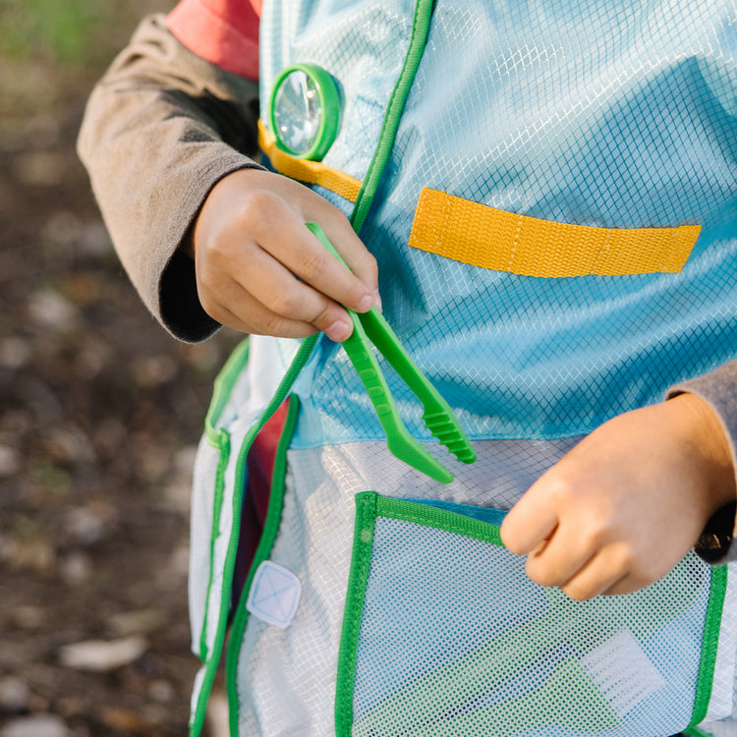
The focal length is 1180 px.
need width of the green magnifying glass at (305, 111)
Options: 522 mm | 49 mm | 238 mm | 108 mm
49 mm
How far does the magnifying glass lens at (298, 112) sit from the green plastic tongs at (413, 378)?
Options: 604 mm | 1165 mm | 314 mm | 163 mm
163 mm
From where this photo was taken, how far away is the magnifying glass lens at (298, 112)?
Options: 237 mm | 997 mm | 617 mm | 382 mm
617 mm
Among the green plastic tongs at (413, 378) and the magnifying glass lens at (298, 112), which one is larger lengthwise?
Options: the green plastic tongs | the magnifying glass lens
the green plastic tongs
